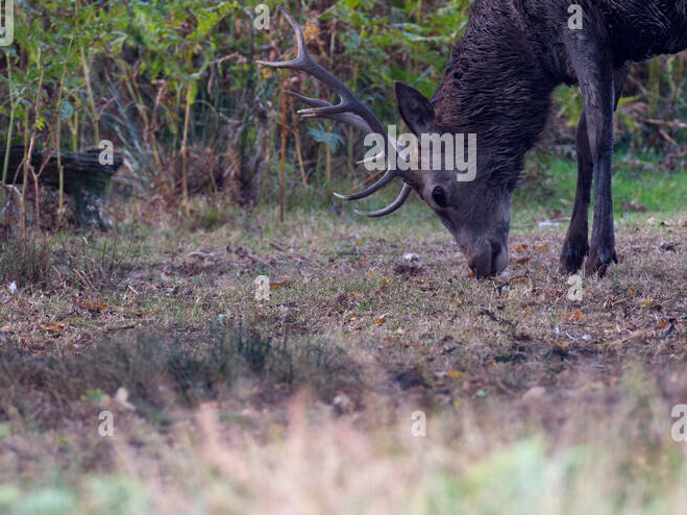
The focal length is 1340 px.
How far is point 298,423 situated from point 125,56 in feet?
27.9

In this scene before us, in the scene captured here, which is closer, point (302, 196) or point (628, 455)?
point (628, 455)

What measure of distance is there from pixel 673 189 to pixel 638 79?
1.70 meters

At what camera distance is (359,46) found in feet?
33.6

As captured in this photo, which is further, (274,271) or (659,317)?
(274,271)

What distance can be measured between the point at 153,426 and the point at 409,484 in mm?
1453

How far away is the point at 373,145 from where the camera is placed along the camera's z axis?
30.6 feet

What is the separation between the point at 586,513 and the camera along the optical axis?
10.1ft

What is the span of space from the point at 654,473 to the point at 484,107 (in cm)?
459

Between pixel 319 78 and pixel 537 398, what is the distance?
3.91m

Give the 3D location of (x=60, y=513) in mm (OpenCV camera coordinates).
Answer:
(-722, 654, 3509)

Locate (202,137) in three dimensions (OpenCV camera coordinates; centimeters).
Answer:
(-116, -100, 1112)

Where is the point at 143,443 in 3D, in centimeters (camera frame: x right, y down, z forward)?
(-64, 60, 439)

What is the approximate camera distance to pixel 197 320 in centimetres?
702

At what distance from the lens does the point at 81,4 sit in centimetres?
950

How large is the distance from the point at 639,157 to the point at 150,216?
15.3 ft

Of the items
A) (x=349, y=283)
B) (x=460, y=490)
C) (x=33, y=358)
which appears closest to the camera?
(x=460, y=490)

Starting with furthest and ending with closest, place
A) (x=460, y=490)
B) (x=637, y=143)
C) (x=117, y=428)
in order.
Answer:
1. (x=637, y=143)
2. (x=117, y=428)
3. (x=460, y=490)

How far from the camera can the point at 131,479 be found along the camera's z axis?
12.4 feet

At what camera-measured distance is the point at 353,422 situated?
4.50 m

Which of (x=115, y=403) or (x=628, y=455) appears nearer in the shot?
(x=628, y=455)

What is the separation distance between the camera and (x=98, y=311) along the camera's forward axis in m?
7.40

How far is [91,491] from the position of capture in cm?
380
